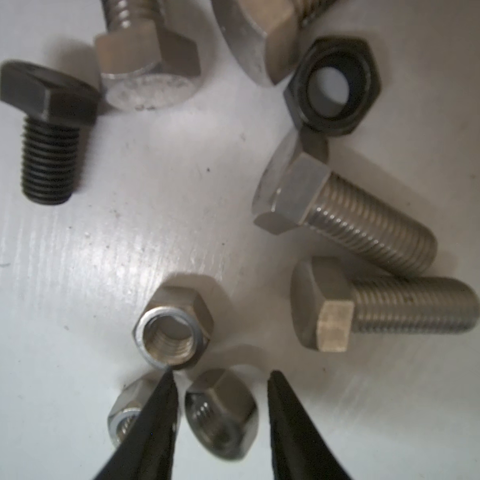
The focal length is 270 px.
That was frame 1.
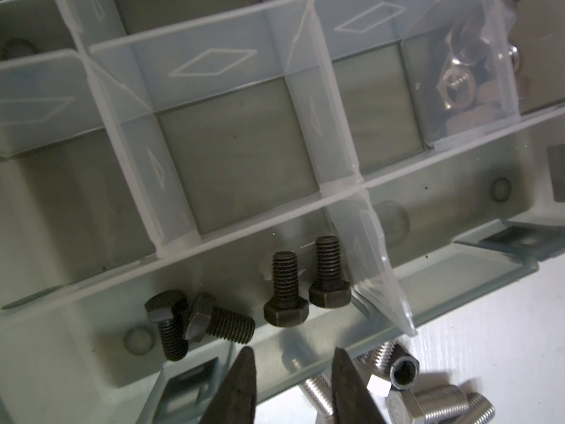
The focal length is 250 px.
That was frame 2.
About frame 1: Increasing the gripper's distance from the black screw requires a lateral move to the right.
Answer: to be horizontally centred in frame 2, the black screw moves right.
